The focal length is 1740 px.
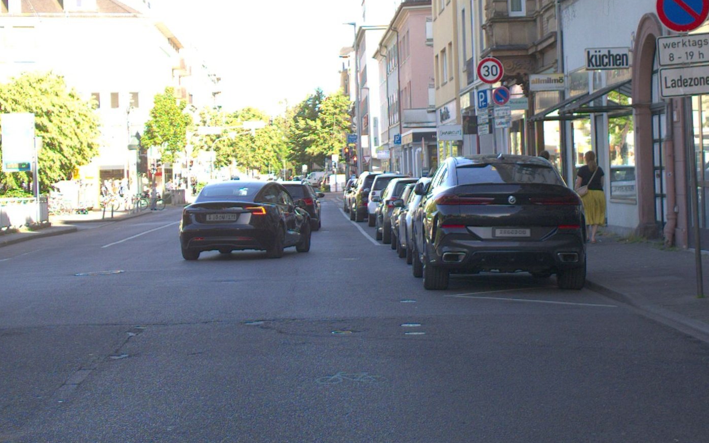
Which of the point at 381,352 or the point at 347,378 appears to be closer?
the point at 347,378

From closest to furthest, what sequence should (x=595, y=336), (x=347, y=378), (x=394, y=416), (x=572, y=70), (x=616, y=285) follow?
(x=394, y=416) → (x=347, y=378) → (x=595, y=336) → (x=616, y=285) → (x=572, y=70)

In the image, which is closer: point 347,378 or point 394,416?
point 394,416

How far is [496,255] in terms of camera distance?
67.9ft

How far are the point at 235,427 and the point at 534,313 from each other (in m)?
8.44

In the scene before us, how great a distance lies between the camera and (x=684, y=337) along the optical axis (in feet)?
51.0

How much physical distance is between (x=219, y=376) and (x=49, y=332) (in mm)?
4644

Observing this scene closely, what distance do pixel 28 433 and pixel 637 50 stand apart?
76.3 feet

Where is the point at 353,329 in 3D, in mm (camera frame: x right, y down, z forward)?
(-11, 1030, 16709)

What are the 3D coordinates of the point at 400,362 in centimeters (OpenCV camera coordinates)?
(36, 110, 1371)

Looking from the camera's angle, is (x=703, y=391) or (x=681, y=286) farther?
(x=681, y=286)

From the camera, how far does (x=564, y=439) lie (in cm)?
979

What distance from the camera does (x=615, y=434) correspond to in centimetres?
989

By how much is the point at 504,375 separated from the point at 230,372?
2085mm

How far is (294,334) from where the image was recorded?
1635 centimetres

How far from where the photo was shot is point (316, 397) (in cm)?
1164

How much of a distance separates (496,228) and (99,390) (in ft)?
30.2

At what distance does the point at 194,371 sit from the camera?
1337 centimetres

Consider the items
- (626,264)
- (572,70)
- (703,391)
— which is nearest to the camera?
(703,391)

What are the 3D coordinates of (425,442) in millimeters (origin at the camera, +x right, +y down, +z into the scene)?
(399, 1233, 9810)

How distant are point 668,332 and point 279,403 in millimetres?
5731

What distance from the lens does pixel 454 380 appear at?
488 inches

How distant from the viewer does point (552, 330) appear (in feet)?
53.4
